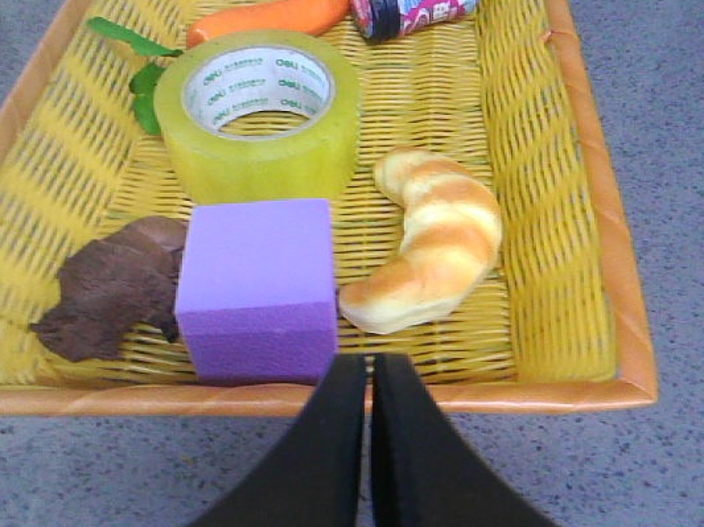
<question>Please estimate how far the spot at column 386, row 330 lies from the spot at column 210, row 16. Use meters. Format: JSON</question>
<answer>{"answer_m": 0.233}</answer>
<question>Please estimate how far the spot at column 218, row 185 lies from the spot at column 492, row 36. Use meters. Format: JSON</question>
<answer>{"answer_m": 0.213}</answer>
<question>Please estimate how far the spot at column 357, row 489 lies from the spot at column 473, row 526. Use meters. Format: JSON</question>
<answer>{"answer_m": 0.022}</answer>
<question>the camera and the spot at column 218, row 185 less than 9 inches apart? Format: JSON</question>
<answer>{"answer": false}</answer>
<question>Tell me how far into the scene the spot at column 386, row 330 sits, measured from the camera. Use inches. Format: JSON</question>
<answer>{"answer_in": 11.7}</answer>
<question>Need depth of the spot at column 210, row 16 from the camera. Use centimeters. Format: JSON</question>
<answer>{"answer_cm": 40.0}</answer>
